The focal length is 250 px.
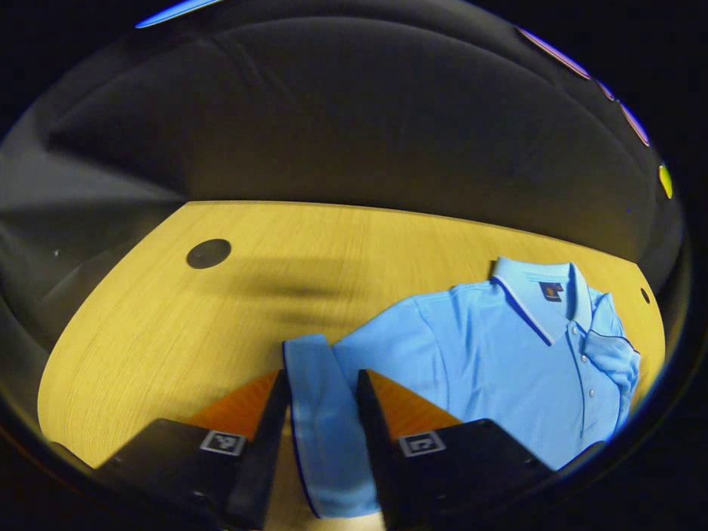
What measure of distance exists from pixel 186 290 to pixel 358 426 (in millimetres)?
183

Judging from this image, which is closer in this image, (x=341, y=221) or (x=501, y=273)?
(x=501, y=273)

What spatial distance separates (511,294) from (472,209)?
13.8 cm

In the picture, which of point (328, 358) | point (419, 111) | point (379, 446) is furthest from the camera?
point (419, 111)

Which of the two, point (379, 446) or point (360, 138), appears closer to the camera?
point (379, 446)

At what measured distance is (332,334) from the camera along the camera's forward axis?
0.160 m

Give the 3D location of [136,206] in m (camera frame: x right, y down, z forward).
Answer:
(-0.337, -0.111, 0.254)

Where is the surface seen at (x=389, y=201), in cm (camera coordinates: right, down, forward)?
(4.6, -9.0, 28.9)

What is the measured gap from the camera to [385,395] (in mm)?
100

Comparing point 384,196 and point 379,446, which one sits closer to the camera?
point 379,446

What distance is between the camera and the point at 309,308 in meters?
0.175

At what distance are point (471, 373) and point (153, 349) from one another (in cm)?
24.2

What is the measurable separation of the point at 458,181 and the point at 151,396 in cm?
36.4

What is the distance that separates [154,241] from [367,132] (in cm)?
29.0

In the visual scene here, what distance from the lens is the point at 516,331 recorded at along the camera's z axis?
176mm

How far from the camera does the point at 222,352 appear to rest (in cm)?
13.6

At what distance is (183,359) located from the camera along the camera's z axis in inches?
4.90

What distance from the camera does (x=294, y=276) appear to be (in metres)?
0.200

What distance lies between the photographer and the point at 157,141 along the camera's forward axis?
0.606ft

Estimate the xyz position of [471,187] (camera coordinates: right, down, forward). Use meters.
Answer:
(0.142, -0.104, 0.249)

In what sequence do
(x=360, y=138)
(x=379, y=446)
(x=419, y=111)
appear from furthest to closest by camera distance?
(x=360, y=138)
(x=419, y=111)
(x=379, y=446)

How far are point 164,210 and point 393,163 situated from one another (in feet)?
1.135

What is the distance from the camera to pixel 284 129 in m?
0.200
